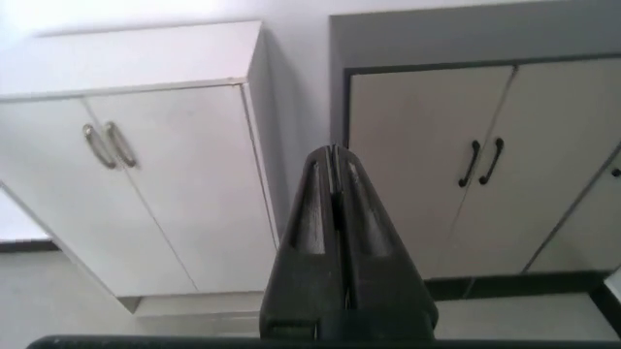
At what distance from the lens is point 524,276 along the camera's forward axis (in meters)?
1.099

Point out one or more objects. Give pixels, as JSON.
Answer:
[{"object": "white cabinet", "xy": [145, 174]}]
